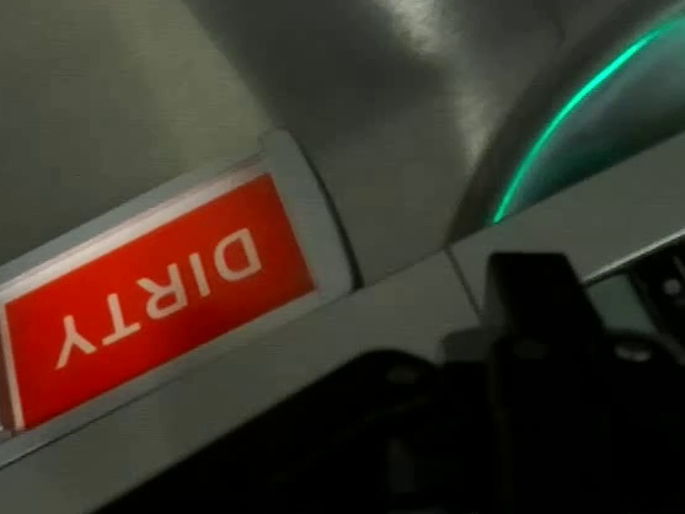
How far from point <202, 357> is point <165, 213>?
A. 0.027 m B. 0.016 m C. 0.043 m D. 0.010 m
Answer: C.
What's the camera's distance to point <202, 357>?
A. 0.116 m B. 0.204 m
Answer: B.
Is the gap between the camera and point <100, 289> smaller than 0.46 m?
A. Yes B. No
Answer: A.
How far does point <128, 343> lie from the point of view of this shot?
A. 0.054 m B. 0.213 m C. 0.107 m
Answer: B.
